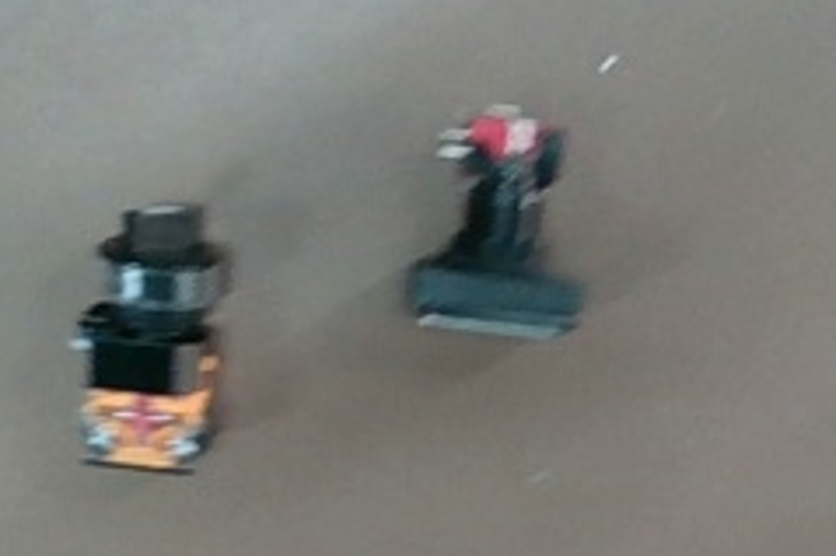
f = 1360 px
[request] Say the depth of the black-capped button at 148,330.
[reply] 39.9 centimeters
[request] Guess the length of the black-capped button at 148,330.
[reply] 7.8 centimeters
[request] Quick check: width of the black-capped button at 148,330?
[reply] 4.2 centimeters
